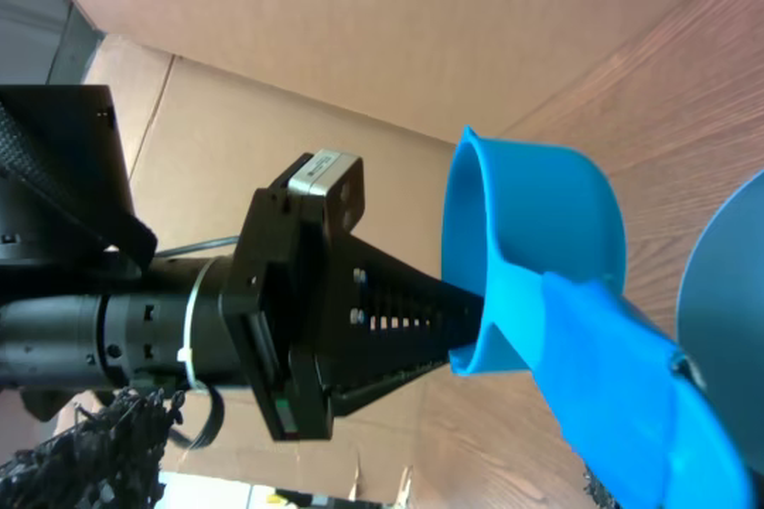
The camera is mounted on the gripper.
Prompt: my fingertips and the blue scoop at (534, 241): how far apart, in centimeters?
Response: roughly 6.5 cm

